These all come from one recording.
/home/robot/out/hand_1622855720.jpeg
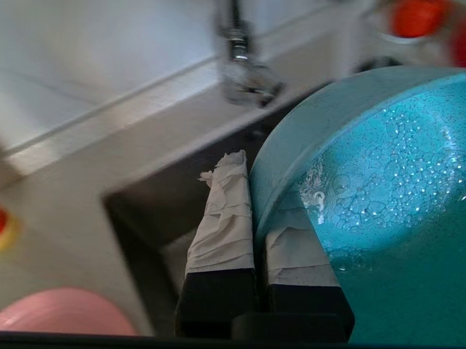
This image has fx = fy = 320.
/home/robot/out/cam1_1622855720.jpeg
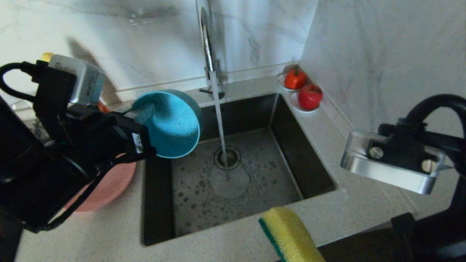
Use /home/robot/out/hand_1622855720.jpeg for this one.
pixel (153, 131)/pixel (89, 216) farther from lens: pixel (153, 131)
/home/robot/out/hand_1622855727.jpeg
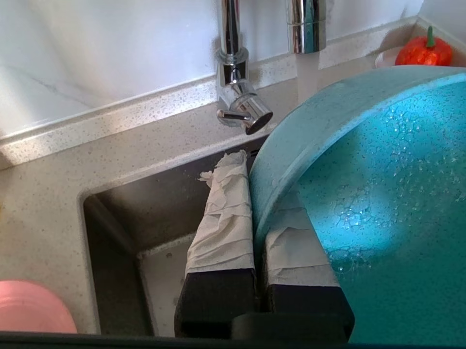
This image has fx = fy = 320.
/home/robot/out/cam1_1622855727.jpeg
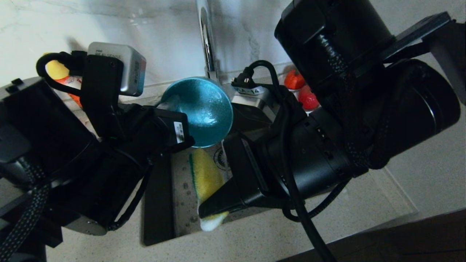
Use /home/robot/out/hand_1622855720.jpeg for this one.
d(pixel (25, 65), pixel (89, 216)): 19 cm
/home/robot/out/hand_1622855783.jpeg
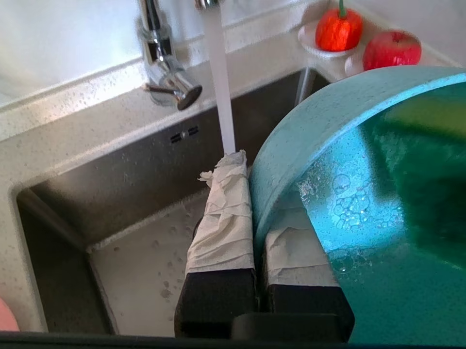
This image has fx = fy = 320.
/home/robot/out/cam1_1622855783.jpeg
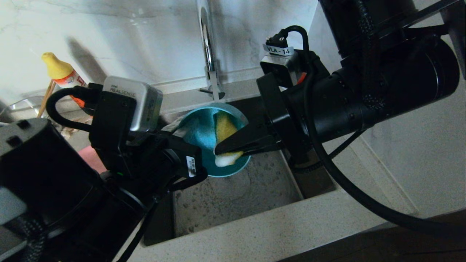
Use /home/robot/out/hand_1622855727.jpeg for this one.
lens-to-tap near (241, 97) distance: 41 cm
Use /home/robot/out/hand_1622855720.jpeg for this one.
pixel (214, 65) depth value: 49 cm
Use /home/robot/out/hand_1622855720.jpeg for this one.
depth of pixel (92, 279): 35 cm
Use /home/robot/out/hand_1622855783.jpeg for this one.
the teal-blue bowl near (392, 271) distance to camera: 15 cm
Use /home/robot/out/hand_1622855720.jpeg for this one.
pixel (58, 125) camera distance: 42 cm
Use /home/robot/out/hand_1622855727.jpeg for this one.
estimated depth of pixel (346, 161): 15 cm
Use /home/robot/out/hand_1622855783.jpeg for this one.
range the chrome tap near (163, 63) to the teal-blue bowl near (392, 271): 37 cm
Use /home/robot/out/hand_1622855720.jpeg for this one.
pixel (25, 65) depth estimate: 34 cm
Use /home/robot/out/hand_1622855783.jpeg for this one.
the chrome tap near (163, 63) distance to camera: 42 cm
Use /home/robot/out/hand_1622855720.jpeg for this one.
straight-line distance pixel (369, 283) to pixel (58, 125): 42 cm
